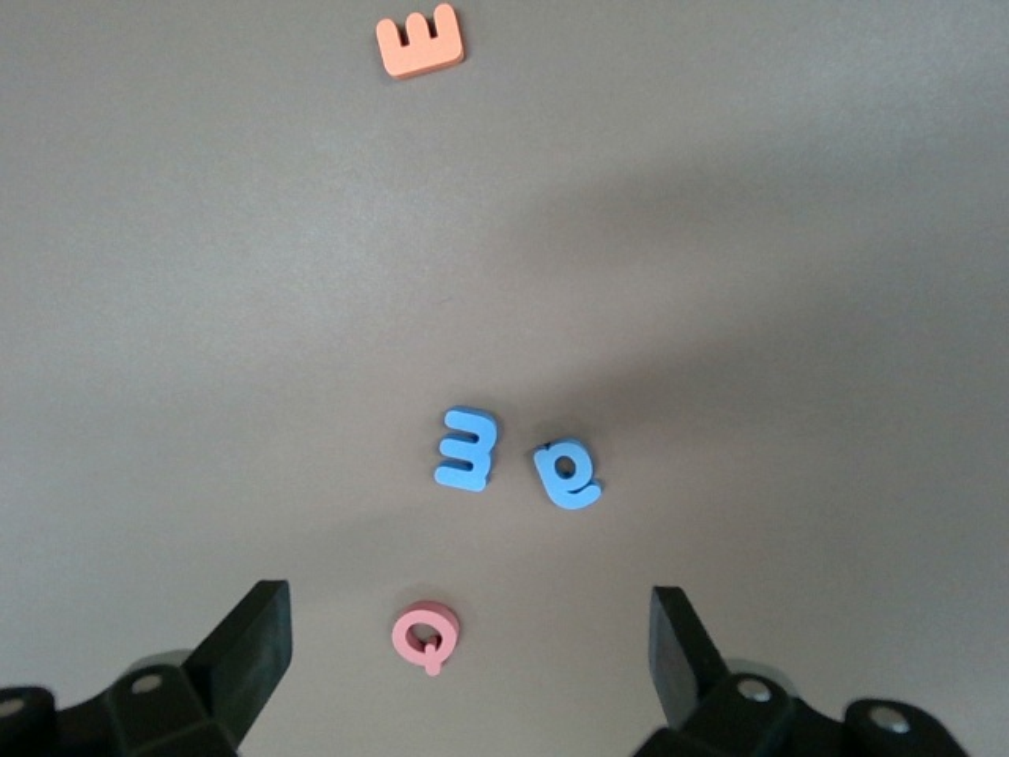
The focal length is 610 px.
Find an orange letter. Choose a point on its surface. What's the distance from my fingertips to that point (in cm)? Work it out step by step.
Where the fingertips would meet: pixel (471, 616), depth ~ 16.4 cm
Orange letter: pixel (420, 41), depth ~ 23.7 cm
Forward = object depth - fingertip depth = 23.7 - 16.4 = 7.3 cm
Right of the fingertips ~ -2.5 cm
Down from the fingertips ~ -19.6 cm
Total distance = sqrt(forward**2 + right**2 + down**2) = sqrt(7.3**2 + (-2.5)**2 + (-19.6)**2) = 21.1 cm
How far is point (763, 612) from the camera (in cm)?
29.9
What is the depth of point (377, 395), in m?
0.28
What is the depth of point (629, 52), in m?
0.24
